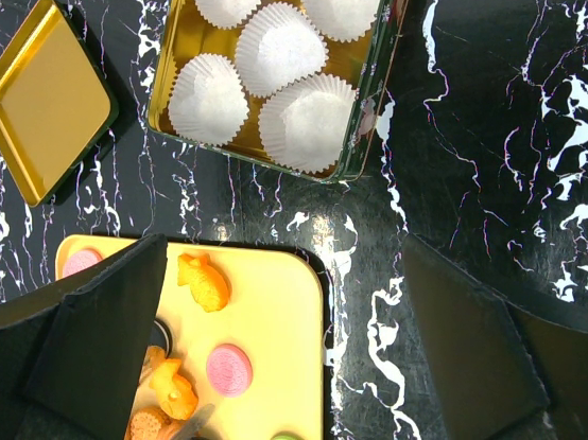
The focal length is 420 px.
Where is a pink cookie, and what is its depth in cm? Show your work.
Location: (230, 370)
Opposite edges: (229, 345), (229, 396)
Span in the image = 396 − 345 = 51 px
Real span ≈ 4.6 cm
Depth = focal length × real span ÷ span in the image = 420 × 4.6 ÷ 51 = 37.9 cm
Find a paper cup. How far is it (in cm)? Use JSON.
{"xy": [281, 50], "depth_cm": 30.2}
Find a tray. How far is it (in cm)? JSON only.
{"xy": [273, 317], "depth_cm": 34.4}
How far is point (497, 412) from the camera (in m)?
0.083
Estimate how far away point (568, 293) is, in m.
0.257
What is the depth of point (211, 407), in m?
0.374
